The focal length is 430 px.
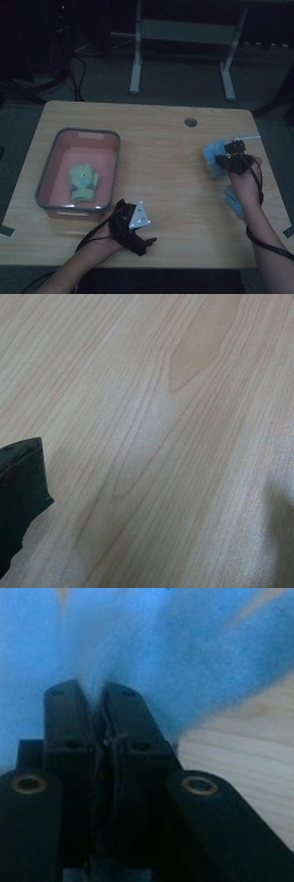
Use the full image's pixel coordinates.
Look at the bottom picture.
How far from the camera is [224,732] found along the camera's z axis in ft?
0.61

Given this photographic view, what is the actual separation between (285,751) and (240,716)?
2.1cm

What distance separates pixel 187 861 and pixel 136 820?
0.02 meters

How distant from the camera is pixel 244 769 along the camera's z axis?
0.595ft

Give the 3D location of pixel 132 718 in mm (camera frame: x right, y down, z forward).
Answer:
(-3, -4, 92)

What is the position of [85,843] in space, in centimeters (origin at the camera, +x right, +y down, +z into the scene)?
(-1.2, 2.1, 8.4)

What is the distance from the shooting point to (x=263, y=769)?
183 millimetres

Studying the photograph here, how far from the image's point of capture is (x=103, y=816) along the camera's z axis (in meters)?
0.09

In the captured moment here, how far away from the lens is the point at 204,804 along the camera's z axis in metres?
0.07

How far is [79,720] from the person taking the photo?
0.09 metres

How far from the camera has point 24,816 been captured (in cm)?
6.4

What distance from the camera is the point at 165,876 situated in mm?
79
